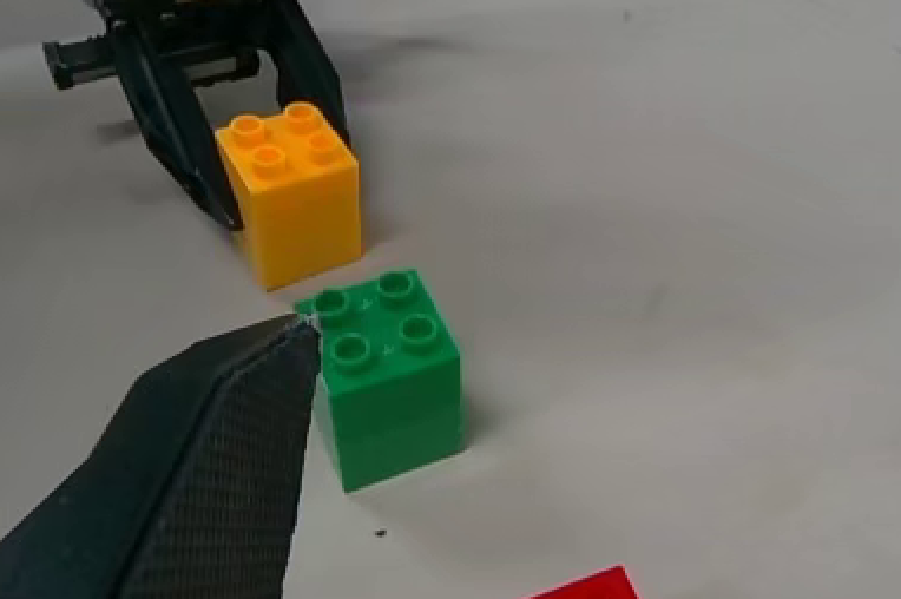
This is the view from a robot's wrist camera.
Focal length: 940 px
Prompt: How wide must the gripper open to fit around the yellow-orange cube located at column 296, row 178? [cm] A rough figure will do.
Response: About 3 cm, judging by the image.

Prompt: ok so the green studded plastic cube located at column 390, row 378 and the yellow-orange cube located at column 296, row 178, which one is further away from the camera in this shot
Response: The yellow-orange cube is the farther one.

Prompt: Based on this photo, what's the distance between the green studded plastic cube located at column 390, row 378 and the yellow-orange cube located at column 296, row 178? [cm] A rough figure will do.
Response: Approximately 7 cm.

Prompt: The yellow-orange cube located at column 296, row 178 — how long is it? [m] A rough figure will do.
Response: Roughly 0.05 m at its longest.

